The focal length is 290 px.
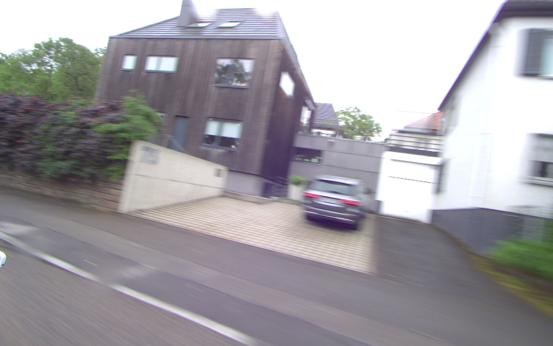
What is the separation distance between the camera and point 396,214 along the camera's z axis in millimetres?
15199

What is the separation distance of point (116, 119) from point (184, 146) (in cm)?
634

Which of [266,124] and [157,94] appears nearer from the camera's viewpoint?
[266,124]

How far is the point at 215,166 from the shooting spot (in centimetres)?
1091

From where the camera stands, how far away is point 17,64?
5591 cm

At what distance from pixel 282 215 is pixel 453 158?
312 inches

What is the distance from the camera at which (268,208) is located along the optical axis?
10.4 metres

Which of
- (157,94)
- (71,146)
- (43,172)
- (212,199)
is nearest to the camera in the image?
(71,146)

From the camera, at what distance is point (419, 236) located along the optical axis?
9.30 meters

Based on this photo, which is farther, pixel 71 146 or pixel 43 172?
pixel 43 172

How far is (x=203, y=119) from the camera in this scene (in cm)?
1396

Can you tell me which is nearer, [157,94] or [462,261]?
[462,261]

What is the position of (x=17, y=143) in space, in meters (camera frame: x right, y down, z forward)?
(-7.87, -0.86, 9.01)

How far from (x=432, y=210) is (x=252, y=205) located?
964 centimetres

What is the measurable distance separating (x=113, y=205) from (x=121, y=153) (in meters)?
1.31

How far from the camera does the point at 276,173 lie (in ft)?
49.3

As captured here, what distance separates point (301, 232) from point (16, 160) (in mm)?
8403

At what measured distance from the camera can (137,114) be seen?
773 cm

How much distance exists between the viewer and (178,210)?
846cm

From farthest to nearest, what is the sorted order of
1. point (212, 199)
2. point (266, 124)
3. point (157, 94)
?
point (157, 94) > point (266, 124) > point (212, 199)

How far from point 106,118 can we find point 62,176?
2.25 meters

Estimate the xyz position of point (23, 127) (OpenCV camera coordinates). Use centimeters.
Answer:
(-751, -130, 879)

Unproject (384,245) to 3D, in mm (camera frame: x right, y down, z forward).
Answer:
(2830, 1841, 7573)
